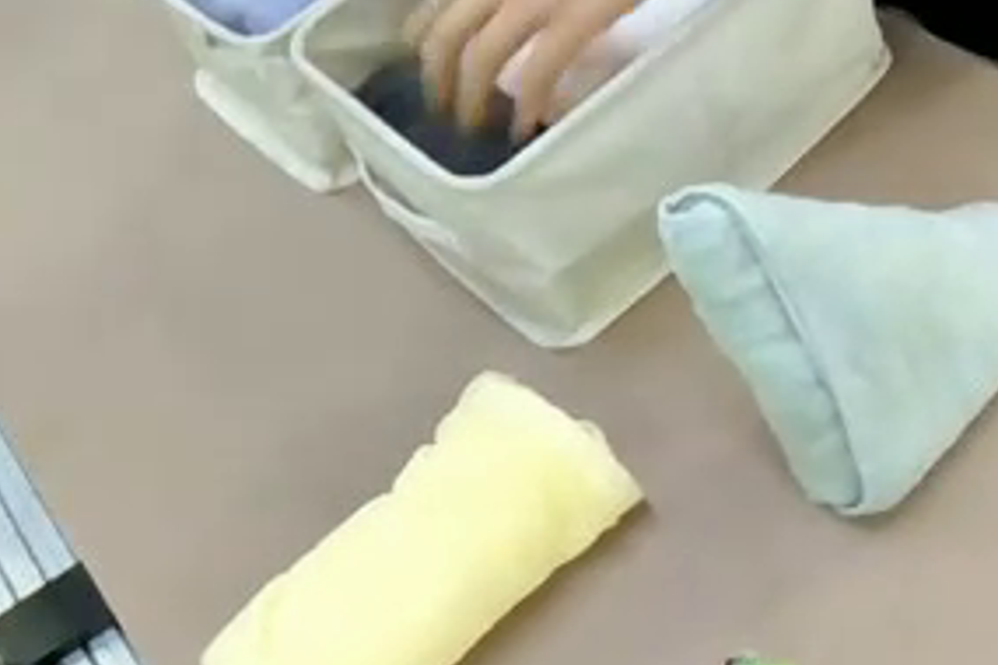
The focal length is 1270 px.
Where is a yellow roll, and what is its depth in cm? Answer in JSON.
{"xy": [516, 484], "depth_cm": 59.0}
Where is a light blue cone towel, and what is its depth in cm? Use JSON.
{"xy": [877, 327], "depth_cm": 50.3}
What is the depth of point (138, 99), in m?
1.011
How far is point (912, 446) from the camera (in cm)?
53.9
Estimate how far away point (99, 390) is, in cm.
83.5
